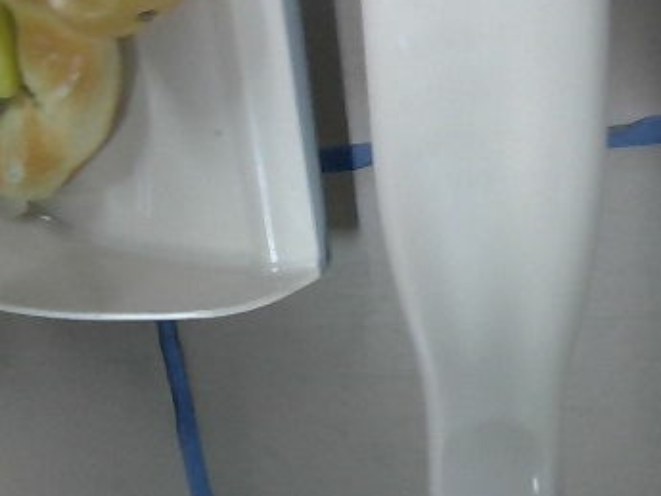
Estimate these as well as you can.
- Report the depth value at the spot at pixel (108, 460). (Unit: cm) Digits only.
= 41.9
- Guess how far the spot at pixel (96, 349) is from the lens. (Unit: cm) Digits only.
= 40.1
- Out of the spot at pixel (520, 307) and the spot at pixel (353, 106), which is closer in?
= spot at pixel (520, 307)
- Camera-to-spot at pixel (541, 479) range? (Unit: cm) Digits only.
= 13.8
